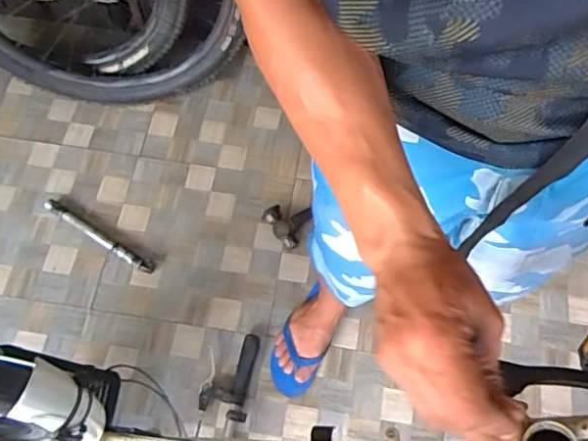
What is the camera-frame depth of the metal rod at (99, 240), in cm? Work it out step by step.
Opposite edges: (45, 201), (154, 271)
Actual size across the line of sight: about 29.8 cm
Apparent size = sqrt((154 - 45)^2 + (271 - 201)^2) = 130 px
Focal length: about 570 px
Distance from the camera = focal length * actual size / apparent size = 570 * 29.8 / 130 = 130.7 cm
